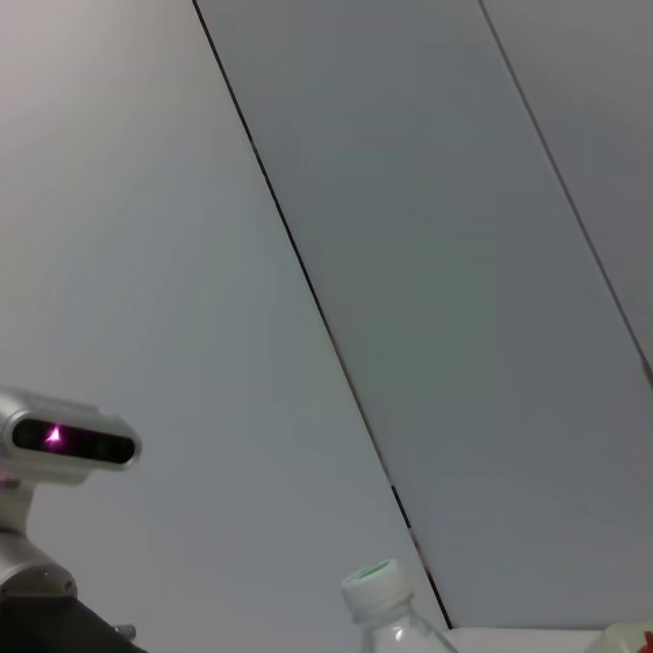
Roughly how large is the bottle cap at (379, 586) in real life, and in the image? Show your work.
True span ~ 3.1 cm
Opposite edges: (346, 603), (403, 575)
Span in pixels = sqrt((403 - 346)**2 + (603 - 575)**2) = 64 px
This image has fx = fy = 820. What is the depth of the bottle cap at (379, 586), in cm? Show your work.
Distance from the camera = focal length * true span / span in pixels = 820 * 3.1 / 64 = 39.7 cm
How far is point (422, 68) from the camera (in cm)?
75.7
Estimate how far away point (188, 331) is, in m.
0.944
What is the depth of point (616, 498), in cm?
70.3
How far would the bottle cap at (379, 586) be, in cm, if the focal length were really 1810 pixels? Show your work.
Distance from the camera = focal length * true span / span in pixels = 1810 * 3.1 / 64 = 87.7 cm
